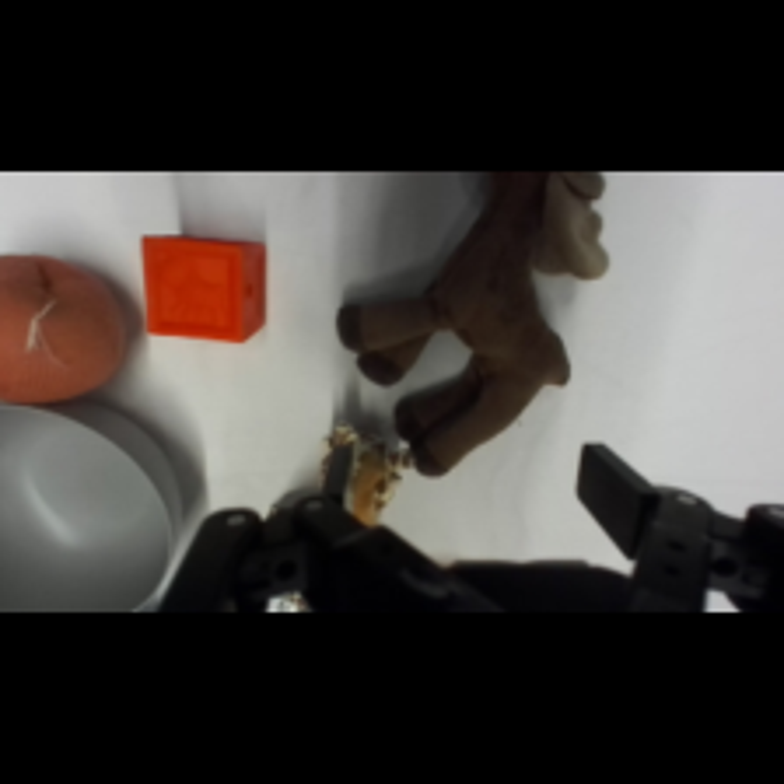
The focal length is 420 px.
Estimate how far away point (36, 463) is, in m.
0.318
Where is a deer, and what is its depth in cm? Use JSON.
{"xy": [481, 323], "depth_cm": 24.6}
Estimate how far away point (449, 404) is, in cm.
29.2
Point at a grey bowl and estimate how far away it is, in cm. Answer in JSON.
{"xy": [78, 498], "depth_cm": 32.9}
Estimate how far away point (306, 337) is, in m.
0.299
